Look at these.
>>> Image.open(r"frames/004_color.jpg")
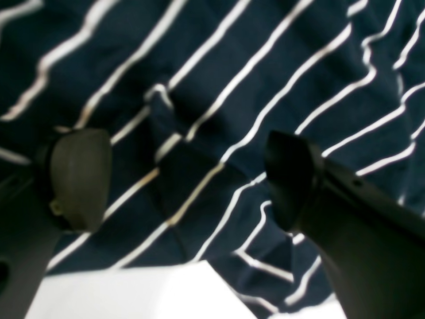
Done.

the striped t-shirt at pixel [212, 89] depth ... 0.13 m
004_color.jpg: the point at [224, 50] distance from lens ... 0.13 m
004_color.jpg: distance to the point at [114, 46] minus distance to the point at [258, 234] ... -0.04 m
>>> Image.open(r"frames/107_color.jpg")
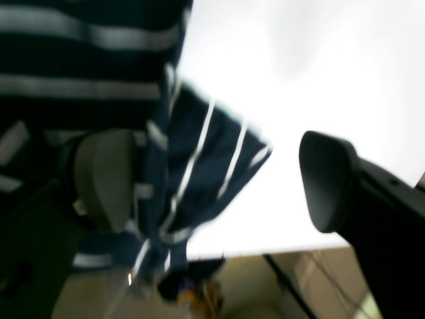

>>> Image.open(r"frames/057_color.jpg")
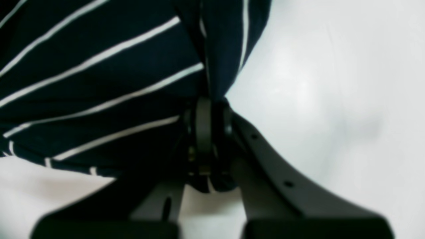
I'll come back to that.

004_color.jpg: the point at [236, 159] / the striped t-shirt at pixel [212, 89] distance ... 0.04 m
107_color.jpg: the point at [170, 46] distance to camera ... 0.14 m
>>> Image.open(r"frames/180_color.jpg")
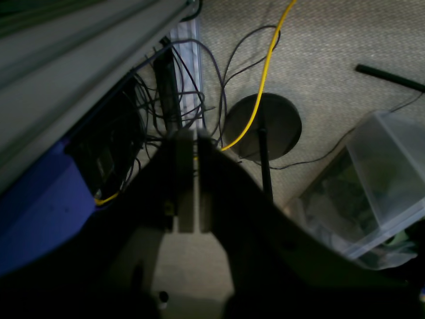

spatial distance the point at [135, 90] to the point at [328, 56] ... 0.49 m
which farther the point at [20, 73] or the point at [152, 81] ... the point at [152, 81]
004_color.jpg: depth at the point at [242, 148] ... 0.15 m
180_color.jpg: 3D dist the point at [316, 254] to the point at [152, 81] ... 0.65 m
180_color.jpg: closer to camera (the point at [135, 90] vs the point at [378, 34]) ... the point at [378, 34]
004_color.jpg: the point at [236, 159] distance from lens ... 0.15 m
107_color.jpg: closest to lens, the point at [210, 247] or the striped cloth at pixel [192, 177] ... the striped cloth at pixel [192, 177]
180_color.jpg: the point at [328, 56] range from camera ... 0.59 m
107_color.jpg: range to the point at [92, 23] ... 0.13 m
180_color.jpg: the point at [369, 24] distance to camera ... 0.54 m
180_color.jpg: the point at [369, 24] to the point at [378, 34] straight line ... 0.03 m
